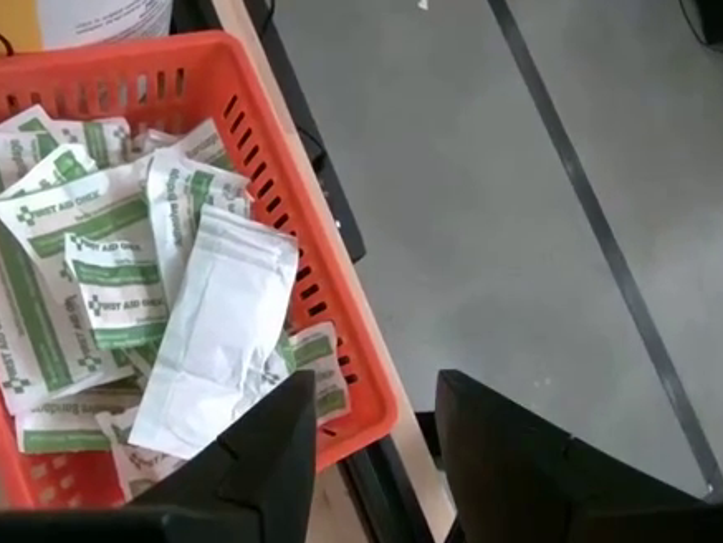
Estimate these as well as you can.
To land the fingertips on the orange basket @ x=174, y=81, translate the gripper 6.8cm to the left, 6.1cm up and 11.4cm forward.
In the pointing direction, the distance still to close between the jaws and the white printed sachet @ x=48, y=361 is 3.9cm.
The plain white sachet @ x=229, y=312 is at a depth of 16.4cm.
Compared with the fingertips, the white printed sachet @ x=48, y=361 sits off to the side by 9.1cm to the left.
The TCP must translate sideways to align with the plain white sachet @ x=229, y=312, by 4.2cm to the left.
